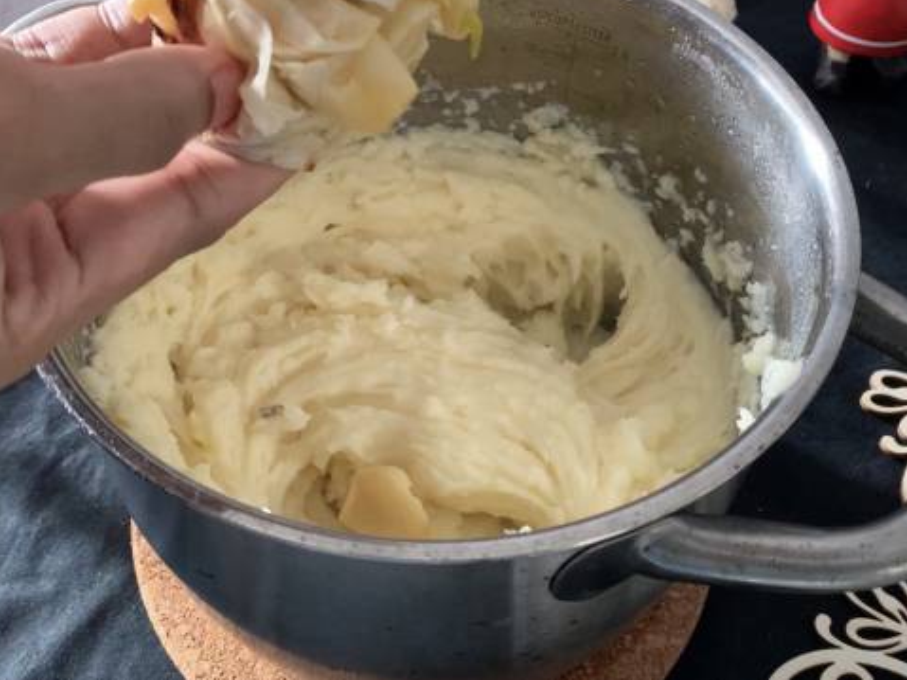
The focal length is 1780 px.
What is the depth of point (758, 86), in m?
0.460
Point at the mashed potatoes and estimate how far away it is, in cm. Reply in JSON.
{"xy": [432, 347], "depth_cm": 52.5}
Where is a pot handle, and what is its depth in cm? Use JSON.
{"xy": [858, 544], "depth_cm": 36.4}
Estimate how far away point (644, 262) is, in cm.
54.4
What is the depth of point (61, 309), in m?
0.363
